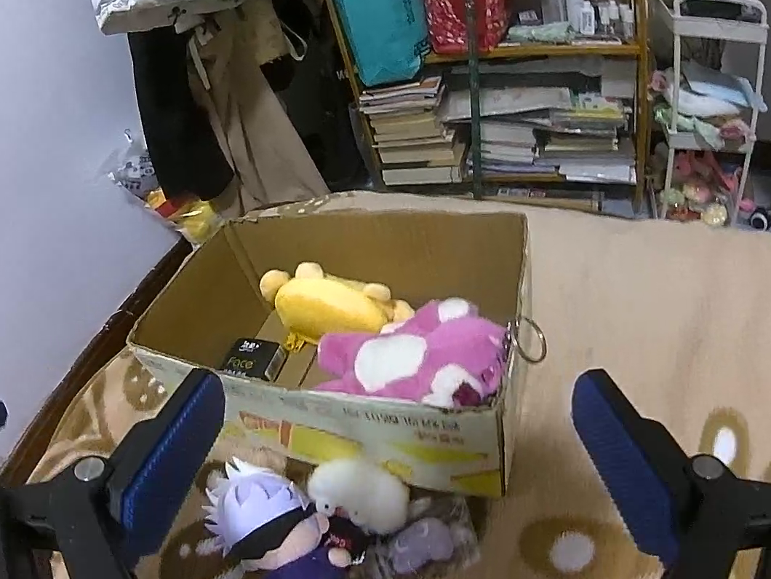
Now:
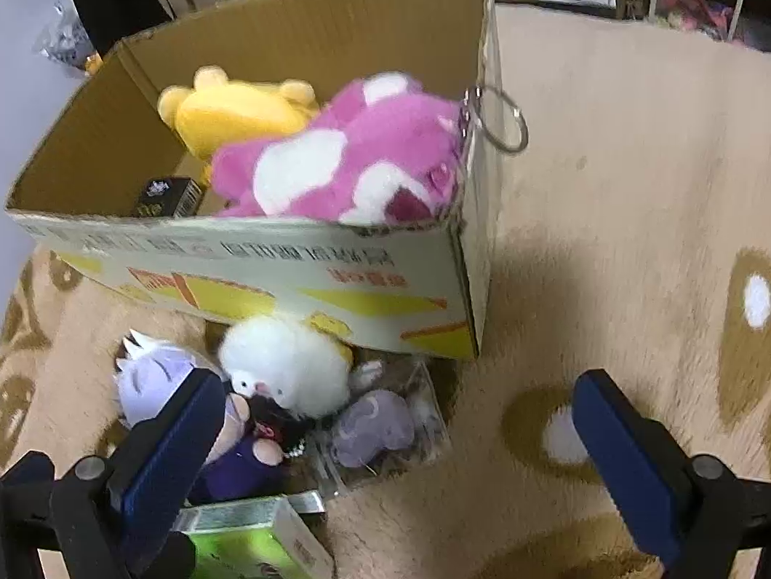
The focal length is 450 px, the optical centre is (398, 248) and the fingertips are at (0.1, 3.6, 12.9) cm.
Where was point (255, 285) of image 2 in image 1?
[352, 436]
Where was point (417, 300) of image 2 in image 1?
[467, 453]
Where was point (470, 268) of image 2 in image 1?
[506, 435]
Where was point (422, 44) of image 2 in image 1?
[476, 265]
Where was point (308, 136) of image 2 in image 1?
[398, 338]
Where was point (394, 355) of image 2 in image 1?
[441, 494]
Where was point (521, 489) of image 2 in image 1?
out of view
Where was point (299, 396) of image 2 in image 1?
[370, 517]
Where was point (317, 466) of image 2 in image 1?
[374, 572]
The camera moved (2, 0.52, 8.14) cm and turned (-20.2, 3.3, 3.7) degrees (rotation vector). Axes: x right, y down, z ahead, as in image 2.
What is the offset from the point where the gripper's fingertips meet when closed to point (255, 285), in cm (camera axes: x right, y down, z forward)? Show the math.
Same point in image 1: (352, 436)
Lens distortion: small
Without the rotation = (352, 436) rotated by (20.2, -3.3, -3.7) degrees = (336, 271)
Parallax in x = 336 - 255 = 81 px
Pixels from centre = 336 - 398 = -62 px
Depth = (focal length * move right - pixels from centre * move ahead) / parallax = (450 * 2 - (-62) * 8.14) / 81 = (900 - (-504.68)) / 81 = 1404.68 / 81 = 17.3 cm
Right of the camera: about -5.7 cm
Down from the camera: about 1.5 cm
From the fingertips = (right, down, depth) - fingertips = (-5.7, 1.5, 17.3) - (0.1, 3.6, 12.9) = (-5.8, -2.1, 4.4) cm
Would closing now pinch that exact spot? no
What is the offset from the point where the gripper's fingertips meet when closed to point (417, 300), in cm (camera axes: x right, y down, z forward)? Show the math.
Same point in image 1: (467, 453)
Lens distortion: too large to triangulate
Depth: about 14.8 cm
Right of the camera = (x - centre x) * depth / focal length = (417 - 398) * 14.8 / 450 = 0.6 cm
Down from the camera = (y - centre y) * depth / focal length = (300 - 248) * 14.8 / 450 = 1.7 cm
From the fingertips = (right, down, depth) - fingertips = (0.6, 1.7, 14.8) - (0.1, 3.6, 12.9) = (0.5, -1.9, 1.9) cm
Would closing now pinch that exact spot? no
